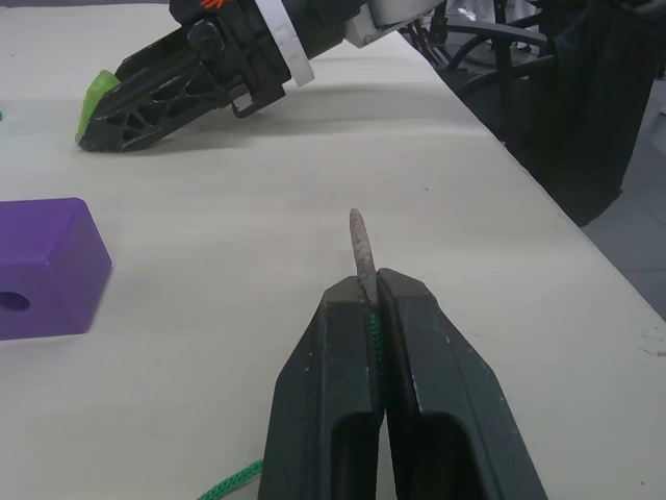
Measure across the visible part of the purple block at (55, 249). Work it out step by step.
Physical size: about 4.0 cm
Edges: (55, 199), (55, 334)
Apparent size = 334 - 199 = 135 px
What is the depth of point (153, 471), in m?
0.09
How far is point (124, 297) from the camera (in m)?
0.13
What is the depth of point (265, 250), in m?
0.15
